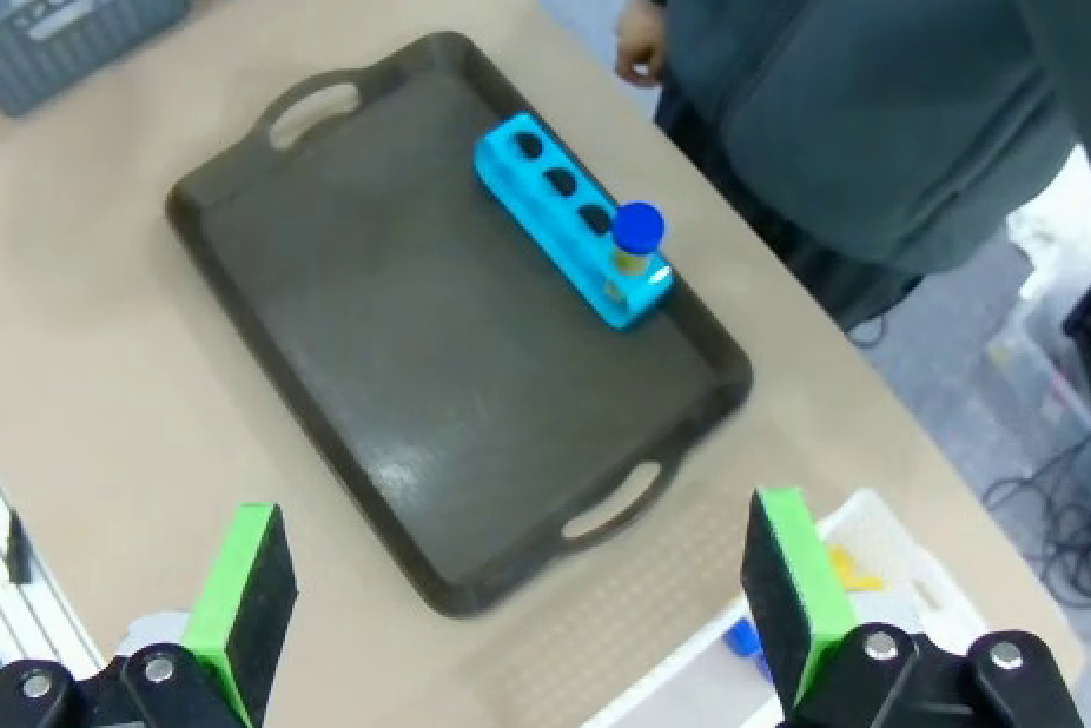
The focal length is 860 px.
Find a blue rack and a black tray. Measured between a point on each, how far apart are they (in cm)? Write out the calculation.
Blue rack: at (521, 163), depth ≈ 61.6 cm
Black tray: at (481, 411), depth ≈ 60.3 cm
Difference in the image plane ≈ 17.9 cm
Depth difference = 61.6 − 60.3 = 1.3 cm
Straight-line distance = √(difference in the image plane² + depth difference²) = √(17.9² + 1.3²) = 17.9 cm
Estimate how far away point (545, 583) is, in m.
0.564
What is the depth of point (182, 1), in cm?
70.3
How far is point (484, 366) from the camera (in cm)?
61.5
